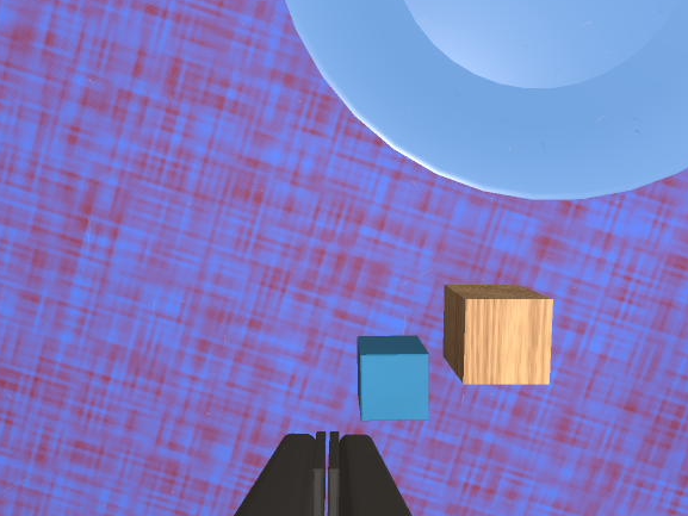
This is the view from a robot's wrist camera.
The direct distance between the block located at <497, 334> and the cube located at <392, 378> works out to 46 millimetres.
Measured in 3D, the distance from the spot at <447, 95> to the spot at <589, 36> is 69 millimetres.
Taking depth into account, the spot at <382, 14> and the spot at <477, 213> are 96 millimetres apart.
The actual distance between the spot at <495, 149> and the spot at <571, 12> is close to 71 millimetres.
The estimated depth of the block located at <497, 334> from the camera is 179 millimetres.
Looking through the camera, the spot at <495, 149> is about 189 millimetres away.
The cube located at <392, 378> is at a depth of 186 millimetres.
